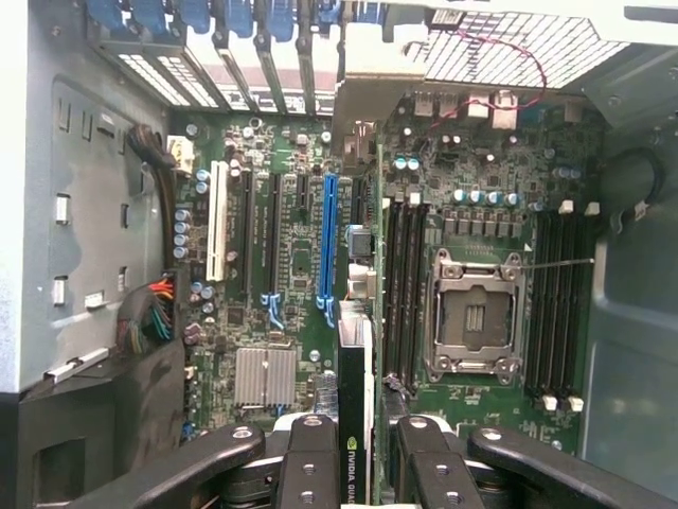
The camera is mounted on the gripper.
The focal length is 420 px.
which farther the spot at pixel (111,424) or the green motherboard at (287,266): The green motherboard at (287,266).
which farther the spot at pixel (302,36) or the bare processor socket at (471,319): The bare processor socket at (471,319).
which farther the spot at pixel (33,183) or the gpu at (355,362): The spot at pixel (33,183).
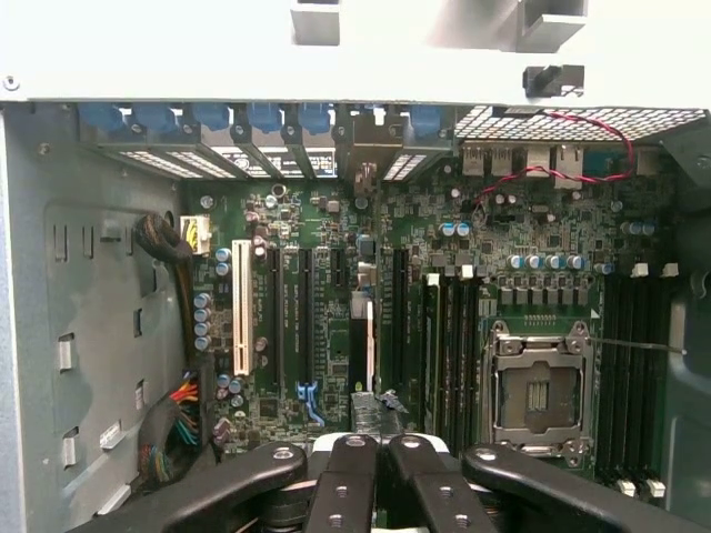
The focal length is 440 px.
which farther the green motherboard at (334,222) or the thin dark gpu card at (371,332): The green motherboard.
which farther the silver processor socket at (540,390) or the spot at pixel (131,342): The silver processor socket at (540,390).
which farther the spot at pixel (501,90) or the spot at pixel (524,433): The spot at pixel (524,433).
